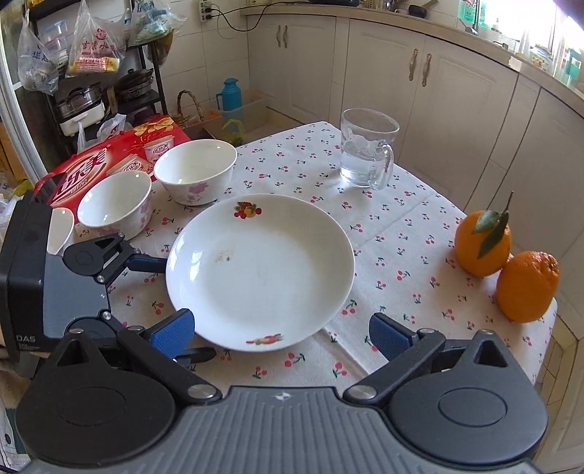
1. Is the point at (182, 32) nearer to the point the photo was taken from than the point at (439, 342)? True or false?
False
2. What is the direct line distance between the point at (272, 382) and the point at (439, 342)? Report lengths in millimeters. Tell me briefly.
Taking depth into account, the point at (272, 382) and the point at (439, 342) are 167 mm apart.
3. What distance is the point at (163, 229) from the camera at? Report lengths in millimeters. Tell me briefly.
From the lens, the point at (163, 229) is about 322 mm away.
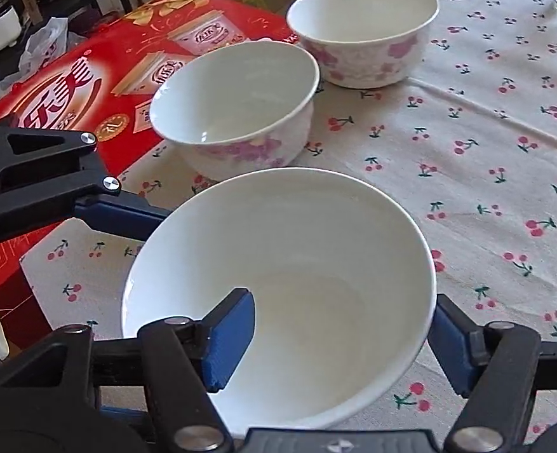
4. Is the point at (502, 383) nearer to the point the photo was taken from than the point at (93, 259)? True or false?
True
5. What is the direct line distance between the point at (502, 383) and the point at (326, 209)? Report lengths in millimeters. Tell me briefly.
Taking depth into account, the point at (502, 383) and the point at (326, 209) are 109 mm apart.
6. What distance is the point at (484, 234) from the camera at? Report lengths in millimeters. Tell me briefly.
From the lens, the point at (484, 234) is about 235 mm away.
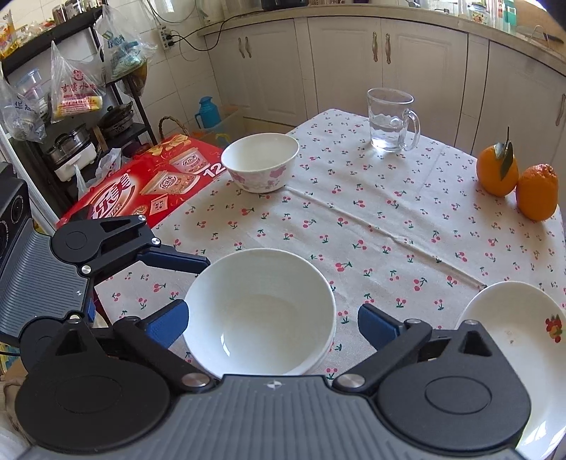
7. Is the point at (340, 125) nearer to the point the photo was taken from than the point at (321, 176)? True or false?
False
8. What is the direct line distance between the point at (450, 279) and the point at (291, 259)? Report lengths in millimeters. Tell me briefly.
Taking depth into account, the point at (450, 279) and the point at (291, 259) are 192 mm apart.
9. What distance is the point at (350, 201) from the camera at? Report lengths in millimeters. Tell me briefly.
From the lens, the point at (350, 201) is about 337 mm away.
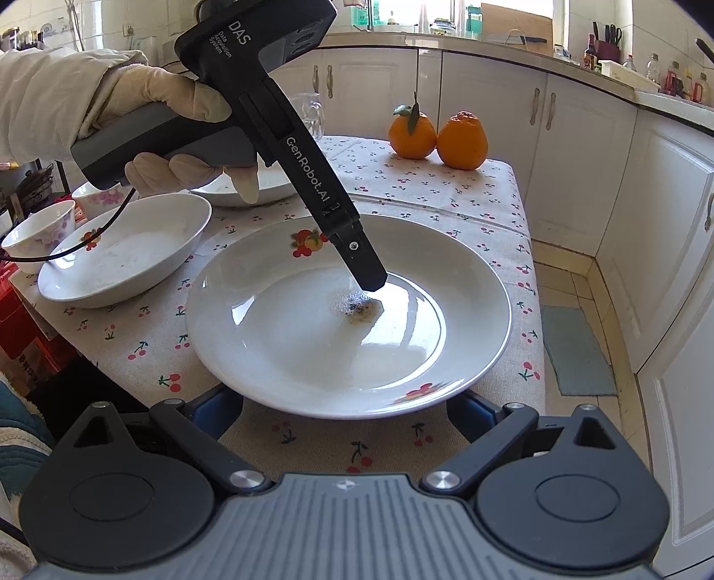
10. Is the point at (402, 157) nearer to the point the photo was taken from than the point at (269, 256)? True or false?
False
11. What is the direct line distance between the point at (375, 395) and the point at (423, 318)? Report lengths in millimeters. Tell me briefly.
Taking depth into account, the point at (375, 395) and the point at (423, 318) are 54 mm apart.
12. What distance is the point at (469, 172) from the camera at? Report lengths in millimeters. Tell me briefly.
From the lens, the point at (469, 172) is about 452 mm away.
